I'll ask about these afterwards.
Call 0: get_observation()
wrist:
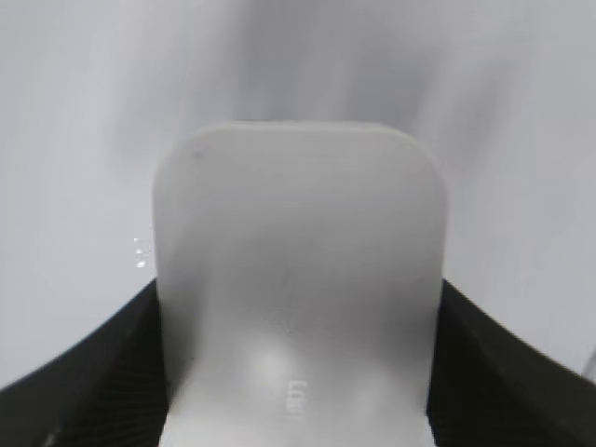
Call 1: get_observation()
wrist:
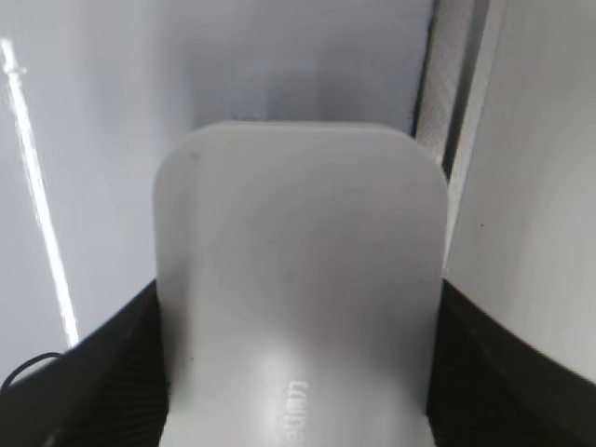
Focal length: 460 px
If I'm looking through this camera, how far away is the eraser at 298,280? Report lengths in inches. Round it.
The eraser at 298,280 sits about 4in away.
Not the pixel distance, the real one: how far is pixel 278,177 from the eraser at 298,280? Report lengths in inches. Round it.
1in
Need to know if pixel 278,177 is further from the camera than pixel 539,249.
Nope.
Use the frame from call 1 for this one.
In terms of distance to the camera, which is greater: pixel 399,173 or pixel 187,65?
Pixel 187,65 is the farther one.
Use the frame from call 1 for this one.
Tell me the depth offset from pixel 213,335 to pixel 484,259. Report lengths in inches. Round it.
Just about 2in.
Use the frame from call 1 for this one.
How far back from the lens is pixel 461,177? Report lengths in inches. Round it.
About 6in from the camera.
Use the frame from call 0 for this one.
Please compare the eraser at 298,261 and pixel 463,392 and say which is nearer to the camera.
Pixel 463,392.
